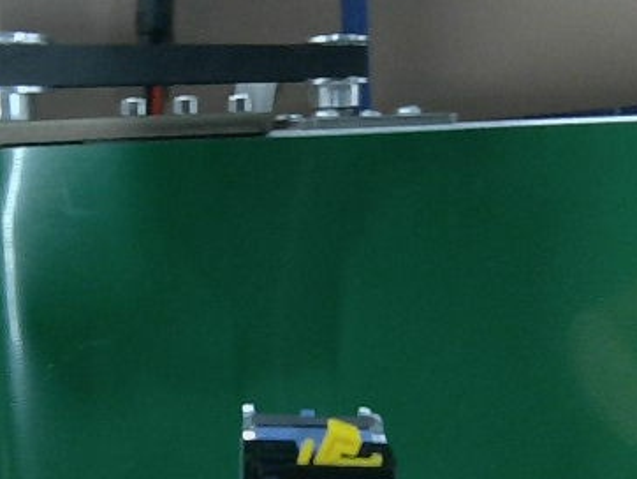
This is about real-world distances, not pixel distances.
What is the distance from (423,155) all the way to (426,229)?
0.021 metres

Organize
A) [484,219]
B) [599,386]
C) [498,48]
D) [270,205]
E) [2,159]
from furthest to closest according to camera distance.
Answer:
[498,48]
[599,386]
[484,219]
[270,205]
[2,159]

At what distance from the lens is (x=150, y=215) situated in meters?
0.209

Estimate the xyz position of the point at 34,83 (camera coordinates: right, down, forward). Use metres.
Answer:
(-0.070, -0.038, 0.198)

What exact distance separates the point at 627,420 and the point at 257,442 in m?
0.157

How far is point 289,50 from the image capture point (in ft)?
0.785

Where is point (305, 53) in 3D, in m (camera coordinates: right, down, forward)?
(-0.004, -0.054, 0.242)

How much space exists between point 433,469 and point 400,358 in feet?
0.122

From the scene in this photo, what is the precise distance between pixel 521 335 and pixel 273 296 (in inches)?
3.09

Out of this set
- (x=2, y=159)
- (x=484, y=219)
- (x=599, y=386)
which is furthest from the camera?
(x=599, y=386)

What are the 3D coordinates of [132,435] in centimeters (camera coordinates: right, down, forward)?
(-5.0, 5.3, 21.5)

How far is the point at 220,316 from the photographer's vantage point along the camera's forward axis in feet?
0.718

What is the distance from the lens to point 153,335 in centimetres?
21.4

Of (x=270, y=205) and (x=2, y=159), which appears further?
(x=270, y=205)

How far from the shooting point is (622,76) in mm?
331

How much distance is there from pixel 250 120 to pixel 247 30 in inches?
3.12

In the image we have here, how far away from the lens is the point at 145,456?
21.7 centimetres

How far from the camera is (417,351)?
0.783 ft

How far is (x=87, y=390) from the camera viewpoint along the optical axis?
210mm

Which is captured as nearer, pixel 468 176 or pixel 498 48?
pixel 468 176

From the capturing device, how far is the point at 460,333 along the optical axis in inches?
9.54

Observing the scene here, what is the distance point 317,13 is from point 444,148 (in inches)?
3.37
